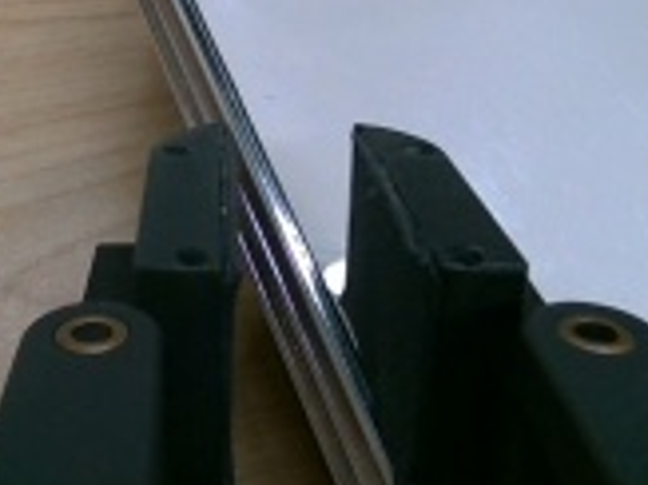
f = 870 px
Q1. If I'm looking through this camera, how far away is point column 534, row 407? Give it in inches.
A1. Close to 2.8 in.

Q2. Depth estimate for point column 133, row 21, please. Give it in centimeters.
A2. Depth: 14.4 cm.

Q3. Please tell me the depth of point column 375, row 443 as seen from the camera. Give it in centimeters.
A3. Roughly 8.4 cm from the viewpoint.

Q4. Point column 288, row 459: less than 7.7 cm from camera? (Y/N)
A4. N

